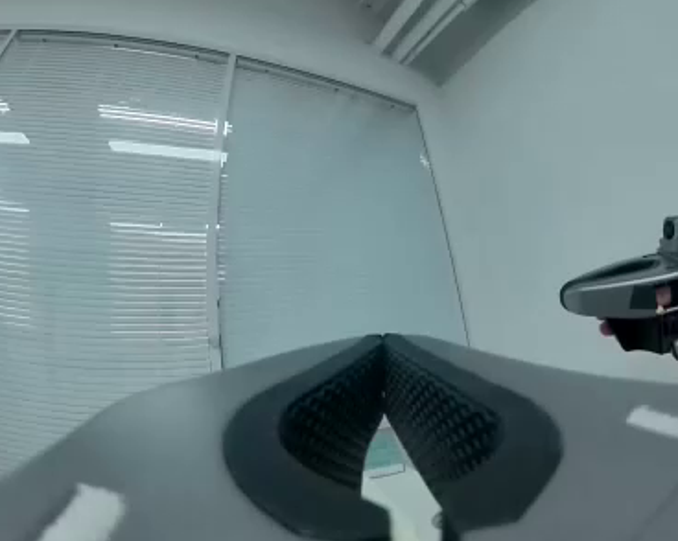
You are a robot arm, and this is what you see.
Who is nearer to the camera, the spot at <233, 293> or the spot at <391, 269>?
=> the spot at <233, 293>
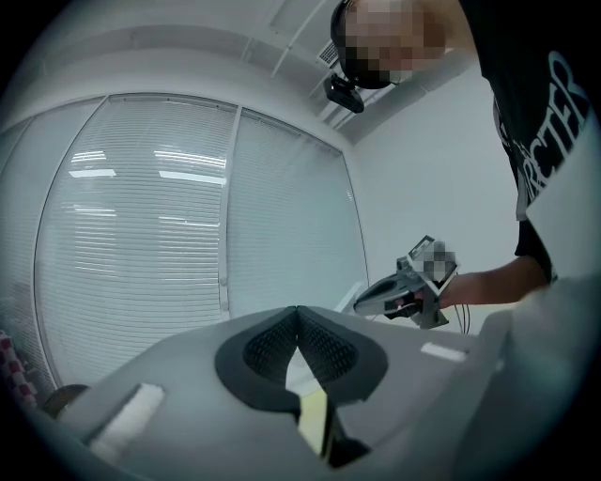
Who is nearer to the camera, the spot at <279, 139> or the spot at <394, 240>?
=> the spot at <279, 139>
